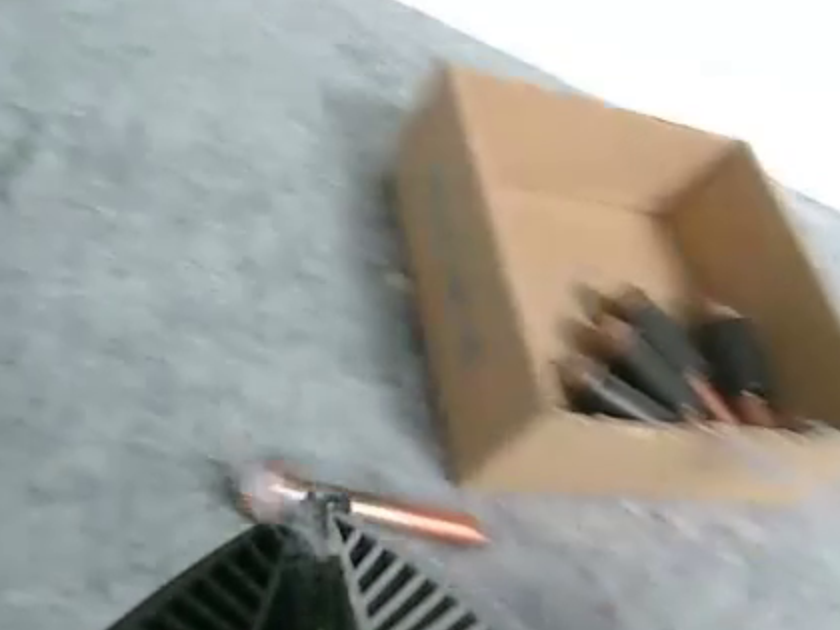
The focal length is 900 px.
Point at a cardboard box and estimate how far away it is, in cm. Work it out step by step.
Position in the image: (537, 195)
Edge pixels: (415, 276), (826, 294)
Size in the image = sqrt((826 - 415)^2 + (294 - 276)^2) = 411 px
Actual size: about 15.9 cm
Distance from the camera = focal length * actual size / size in the image = 900 * 15.9 / 411 = 34.8 cm
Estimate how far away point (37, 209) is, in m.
0.282
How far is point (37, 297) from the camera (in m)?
0.263
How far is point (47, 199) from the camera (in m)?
0.286
